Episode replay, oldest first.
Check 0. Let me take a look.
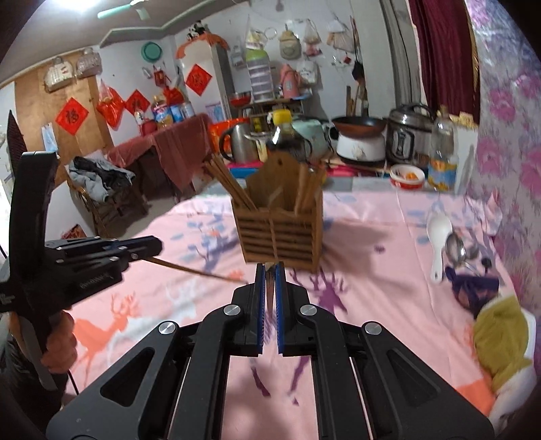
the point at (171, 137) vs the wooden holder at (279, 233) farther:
The point at (171, 137).
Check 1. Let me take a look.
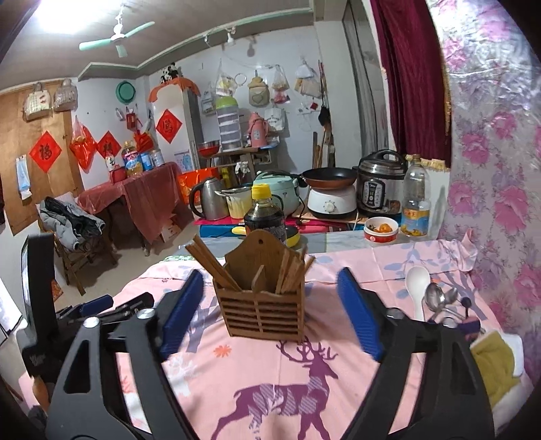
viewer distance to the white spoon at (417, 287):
14.4 inches.
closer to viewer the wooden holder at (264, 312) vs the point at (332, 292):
The wooden holder at (264, 312).
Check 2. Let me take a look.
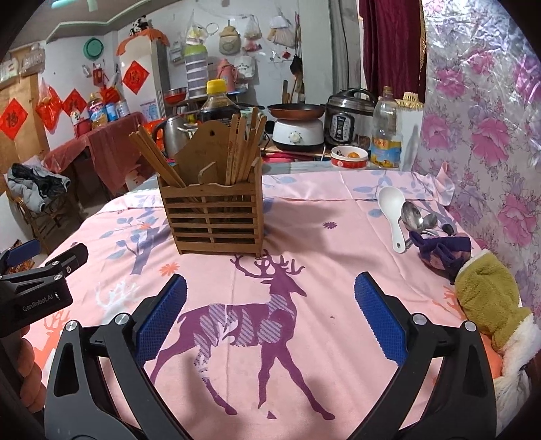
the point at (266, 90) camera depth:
80.8 inches.
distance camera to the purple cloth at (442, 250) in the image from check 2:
8.1 inches.
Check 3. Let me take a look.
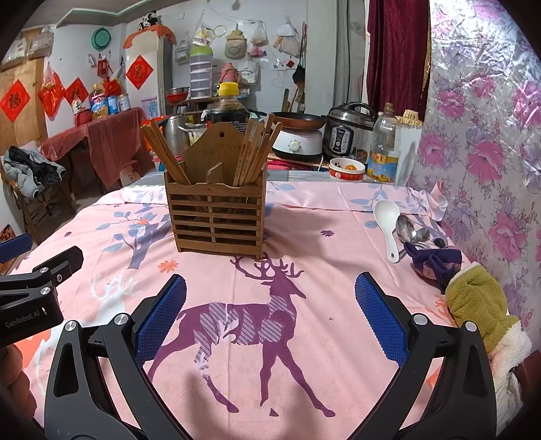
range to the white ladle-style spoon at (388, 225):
15.5 inches.
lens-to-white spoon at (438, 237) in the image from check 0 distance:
13.3 inches.
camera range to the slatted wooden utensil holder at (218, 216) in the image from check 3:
11.4 inches.
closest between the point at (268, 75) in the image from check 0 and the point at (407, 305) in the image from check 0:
The point at (407, 305) in the image from check 0.
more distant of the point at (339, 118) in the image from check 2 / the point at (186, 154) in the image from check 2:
The point at (339, 118) in the image from check 2.
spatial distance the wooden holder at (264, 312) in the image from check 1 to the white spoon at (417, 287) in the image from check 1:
13.7 inches.
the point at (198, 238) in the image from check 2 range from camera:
12.4 inches.
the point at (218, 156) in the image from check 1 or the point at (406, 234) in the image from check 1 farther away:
The point at (218, 156) in the image from check 1.
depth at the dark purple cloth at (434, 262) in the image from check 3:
8.7 inches.
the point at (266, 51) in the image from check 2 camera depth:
69.4 inches.
